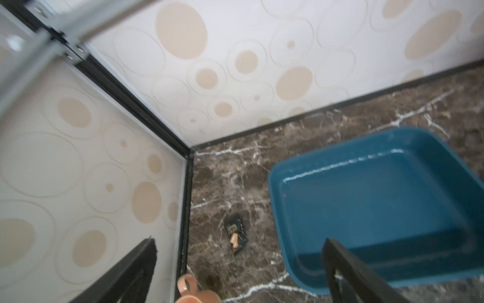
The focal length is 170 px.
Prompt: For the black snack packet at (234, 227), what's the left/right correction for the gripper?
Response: 1.4 cm left

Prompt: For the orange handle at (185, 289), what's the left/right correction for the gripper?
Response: 11.1 cm left

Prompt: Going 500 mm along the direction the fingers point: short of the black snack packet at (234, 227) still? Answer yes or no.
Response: no

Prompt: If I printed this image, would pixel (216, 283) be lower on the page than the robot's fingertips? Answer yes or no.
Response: yes

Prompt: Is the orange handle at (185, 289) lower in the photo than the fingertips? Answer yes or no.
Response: yes

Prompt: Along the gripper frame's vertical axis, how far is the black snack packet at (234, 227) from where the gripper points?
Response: 26.9 cm down

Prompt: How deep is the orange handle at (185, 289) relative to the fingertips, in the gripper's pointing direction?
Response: 12.6 cm

